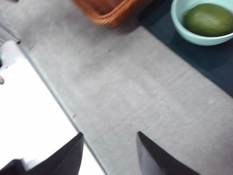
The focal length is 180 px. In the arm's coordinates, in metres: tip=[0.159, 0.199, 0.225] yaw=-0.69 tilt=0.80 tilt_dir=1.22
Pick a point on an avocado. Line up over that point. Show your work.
Avocado: pixel (207, 19)
Spot straight below the gripper: (147, 154)
Error right in the image ≈ 0.114 m
Error up in the image ≈ 0.201 m
Image right, in the arm's axes = (cos(yaw), sin(yaw)) = (cos(-0.69), sin(-0.69)) = (0.771, -0.637)
Image up, in the arm's axes = (-sin(yaw), cos(yaw)) = (0.637, 0.771)
Move = error right × image right + error up × image up = 0.114 × (0.771, -0.637) + 0.201 × (0.637, 0.771) = (0.216, 0.082) m
New position = tip + move = (0.159, 0.199) + (0.216, 0.082) = (0.375, 0.281) m
Distance to move = √(0.216² + 0.082²) = 0.231 m
Lined up before the move (within 0.02 m)? 0.231 ≥ 0.02, so no
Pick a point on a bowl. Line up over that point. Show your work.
Bowl: pixel (185, 30)
Spot straight below the gripper: (147, 154)
Error right in the image ≈ 0.081 m
Error up in the image ≈ 0.188 m
Image right, in the arm's axes = (cos(yaw), sin(yaw)) = (cos(-0.69), sin(-0.69)) = (0.771, -0.637)
Image up, in the arm's axes = (-sin(yaw), cos(yaw)) = (0.637, 0.771)
Move = error right × image right + error up × image up = 0.081 × (0.771, -0.637) + 0.188 × (0.637, 0.771) = (0.182, 0.093) m
New position = tip + move = (0.159, 0.199) + (0.182, 0.093) = (0.341, 0.292) m
Distance to move = √(0.182² + 0.093²) = 0.204 m
Lined up before the move (within 0.02 m)? 0.204 ≥ 0.02, so no
